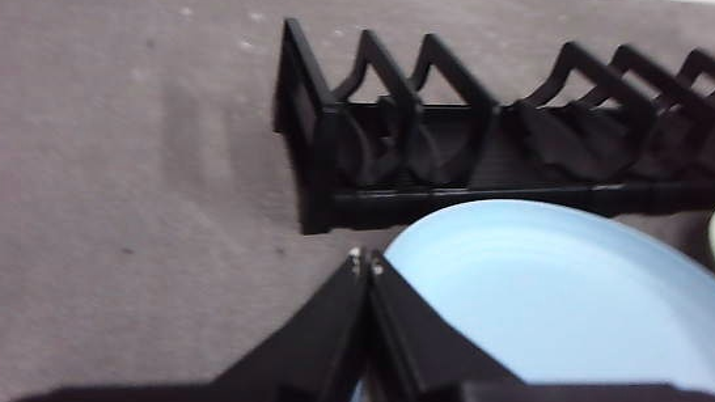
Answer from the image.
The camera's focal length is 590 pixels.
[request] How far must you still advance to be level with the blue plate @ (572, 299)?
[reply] 15.7 cm
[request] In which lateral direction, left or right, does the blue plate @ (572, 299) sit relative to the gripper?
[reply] Right
